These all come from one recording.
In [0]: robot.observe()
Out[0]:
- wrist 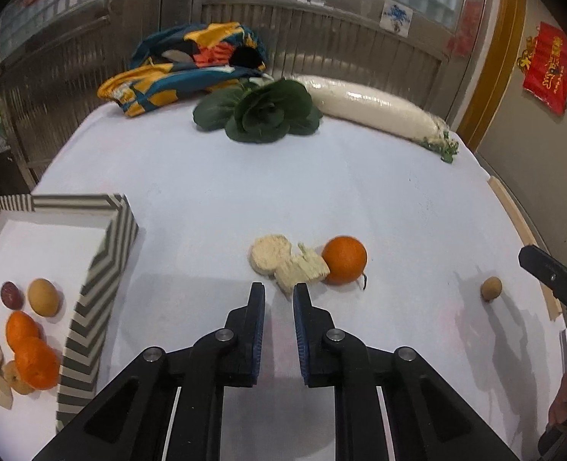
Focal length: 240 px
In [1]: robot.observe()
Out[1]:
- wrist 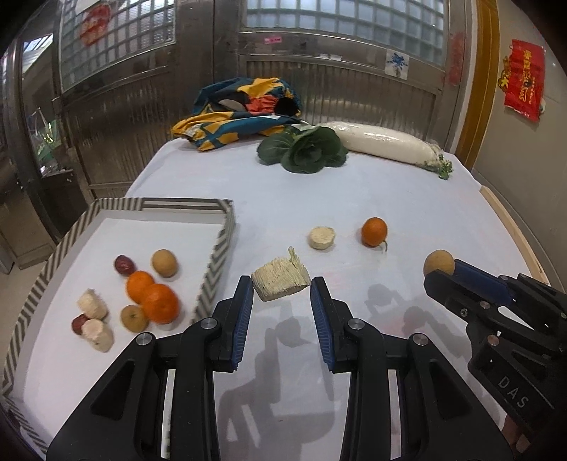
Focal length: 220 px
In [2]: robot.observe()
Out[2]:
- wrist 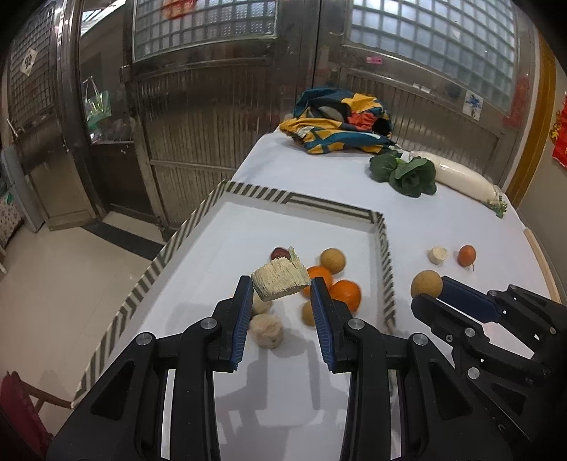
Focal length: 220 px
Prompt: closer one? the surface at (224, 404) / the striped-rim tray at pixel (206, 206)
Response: the surface at (224, 404)

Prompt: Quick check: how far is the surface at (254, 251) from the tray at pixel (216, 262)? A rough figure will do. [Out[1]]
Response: 0.05m

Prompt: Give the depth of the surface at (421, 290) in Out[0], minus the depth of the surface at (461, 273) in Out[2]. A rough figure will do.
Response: -0.07m

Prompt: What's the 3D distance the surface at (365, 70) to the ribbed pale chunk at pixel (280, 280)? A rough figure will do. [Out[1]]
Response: 0.64m

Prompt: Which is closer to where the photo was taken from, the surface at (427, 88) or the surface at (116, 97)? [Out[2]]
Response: the surface at (427, 88)

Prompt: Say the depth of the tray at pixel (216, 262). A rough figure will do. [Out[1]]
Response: 0.18m

